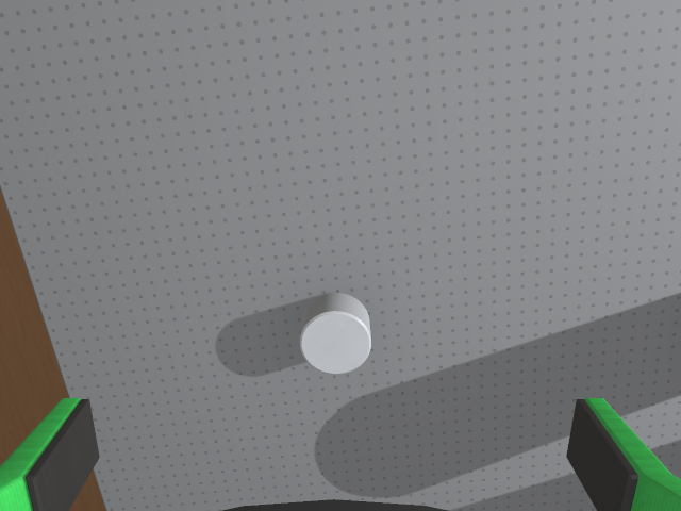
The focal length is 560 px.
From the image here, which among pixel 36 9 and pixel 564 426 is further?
pixel 564 426

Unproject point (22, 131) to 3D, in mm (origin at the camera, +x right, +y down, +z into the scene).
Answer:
(-166, -65, 293)

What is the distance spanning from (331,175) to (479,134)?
0.080 meters

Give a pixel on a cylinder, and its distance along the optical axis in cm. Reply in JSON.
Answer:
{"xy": [335, 333], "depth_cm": 30.5}

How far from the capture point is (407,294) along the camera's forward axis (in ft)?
1.067

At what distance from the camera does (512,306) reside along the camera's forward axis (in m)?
0.328

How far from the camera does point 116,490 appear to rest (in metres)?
0.378

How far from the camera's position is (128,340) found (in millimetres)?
337

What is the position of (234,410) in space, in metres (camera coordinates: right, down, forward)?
(-0.067, 0.098, 0.355)

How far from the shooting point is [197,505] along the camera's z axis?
0.382m

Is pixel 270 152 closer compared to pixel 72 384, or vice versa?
pixel 270 152

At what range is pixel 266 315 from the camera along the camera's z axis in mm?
331

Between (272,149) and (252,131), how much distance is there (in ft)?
0.045

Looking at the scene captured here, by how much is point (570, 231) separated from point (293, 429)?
8.15 inches

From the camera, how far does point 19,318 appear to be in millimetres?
1387

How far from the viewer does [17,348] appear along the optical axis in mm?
1417

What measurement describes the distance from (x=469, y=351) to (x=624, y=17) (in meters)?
0.195

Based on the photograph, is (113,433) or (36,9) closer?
(36,9)
